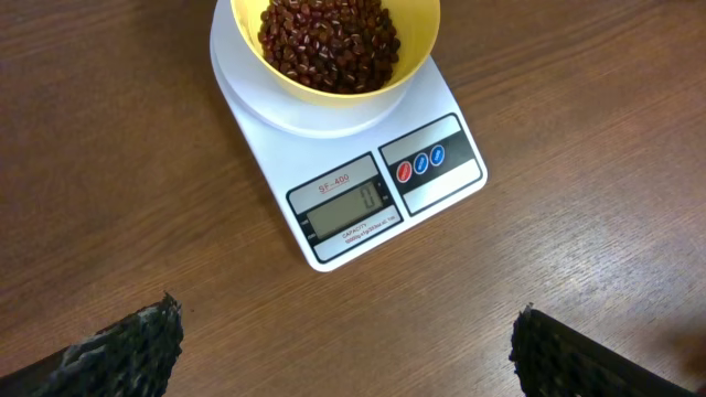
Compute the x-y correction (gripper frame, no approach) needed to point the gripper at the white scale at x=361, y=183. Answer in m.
right by 0.006 meters, then down by 0.030 meters
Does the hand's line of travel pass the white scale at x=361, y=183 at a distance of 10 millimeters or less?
no
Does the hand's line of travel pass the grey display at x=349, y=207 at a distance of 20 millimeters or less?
no
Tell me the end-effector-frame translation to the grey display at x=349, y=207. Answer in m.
left by 0.003 meters, then down by 0.044 meters, then forward by 0.153 meters
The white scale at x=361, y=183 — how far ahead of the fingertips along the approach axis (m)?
0.162 meters
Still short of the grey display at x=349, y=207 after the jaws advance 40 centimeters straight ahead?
no
